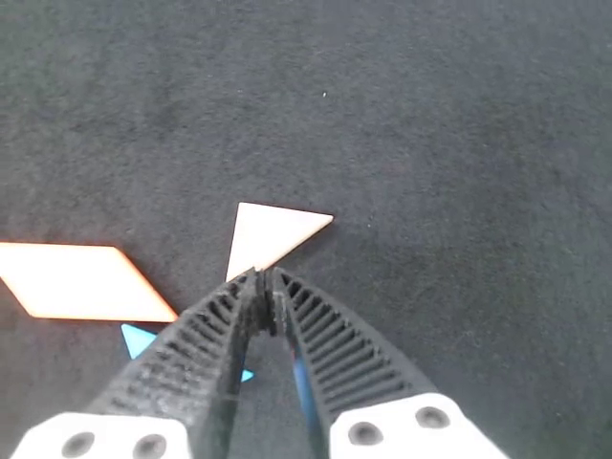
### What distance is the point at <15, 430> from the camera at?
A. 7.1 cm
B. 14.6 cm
B

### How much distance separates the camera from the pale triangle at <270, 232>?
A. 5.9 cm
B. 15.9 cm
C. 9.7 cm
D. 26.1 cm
B

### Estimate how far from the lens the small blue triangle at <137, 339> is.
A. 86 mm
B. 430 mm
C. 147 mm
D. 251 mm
C

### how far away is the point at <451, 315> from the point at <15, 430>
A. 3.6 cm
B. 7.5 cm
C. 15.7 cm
C

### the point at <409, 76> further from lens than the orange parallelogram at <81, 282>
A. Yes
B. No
A

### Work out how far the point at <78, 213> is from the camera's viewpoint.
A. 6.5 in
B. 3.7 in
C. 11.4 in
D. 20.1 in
A

